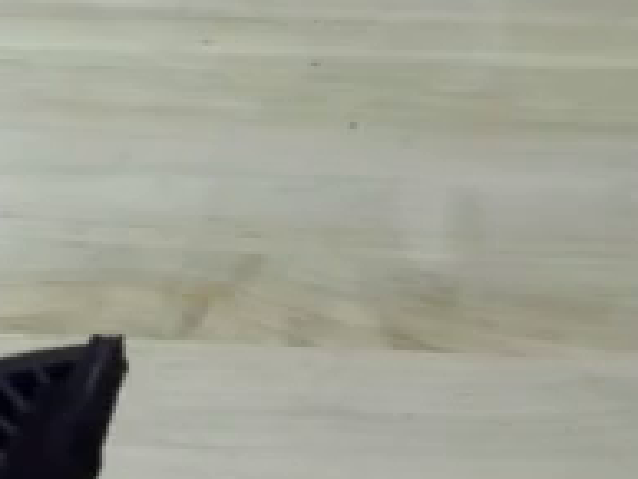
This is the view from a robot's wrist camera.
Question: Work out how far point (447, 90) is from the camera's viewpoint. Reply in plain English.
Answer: In camera coordinates, point (447, 90) has a depth of 52.0 cm.

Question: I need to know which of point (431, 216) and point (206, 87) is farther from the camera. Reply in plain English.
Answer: Comparing point (206, 87) and point (431, 216), the more distant object is point (206, 87).

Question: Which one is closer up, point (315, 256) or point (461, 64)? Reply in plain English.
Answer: Of point (315, 256) and point (461, 64), the shallower in depth is point (315, 256).

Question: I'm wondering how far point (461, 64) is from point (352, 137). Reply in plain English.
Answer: The estimated distance from point (461, 64) to point (352, 137) is 7.4 cm.

